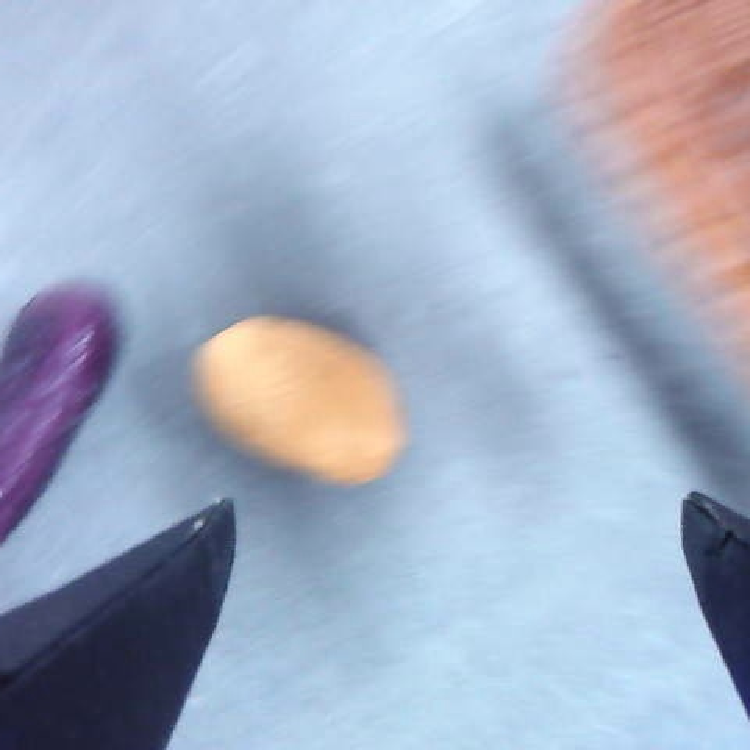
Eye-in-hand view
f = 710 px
### What's the left-right separation from the fingertips to the potato?
64 mm left

### How far does the eggplant sit to either side of the jaws?
175 mm left

### Ignoring left-right and up-down, how far ahead of the fingers along the approach axis is the potato?
146 mm

### fingertips to the eggplant, forward component along the approach axis only?
150 mm

